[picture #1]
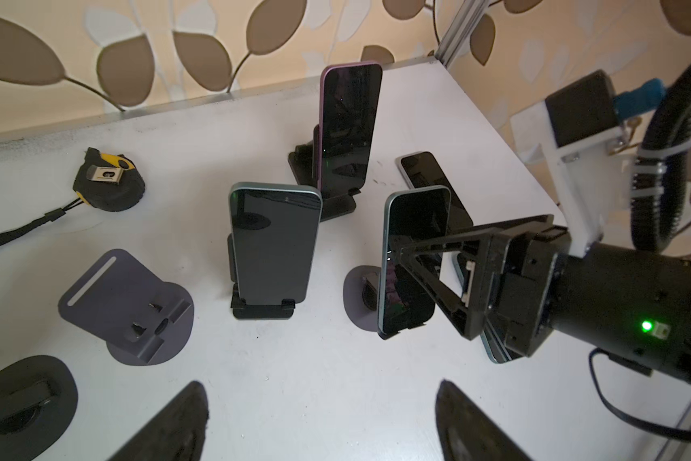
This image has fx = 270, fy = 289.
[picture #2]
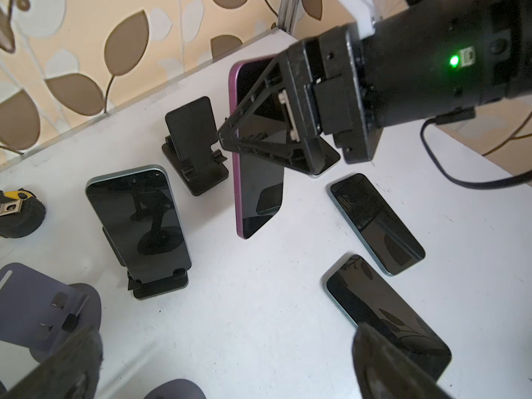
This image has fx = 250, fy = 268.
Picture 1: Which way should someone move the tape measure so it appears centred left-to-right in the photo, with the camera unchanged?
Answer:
right
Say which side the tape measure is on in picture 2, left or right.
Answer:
left
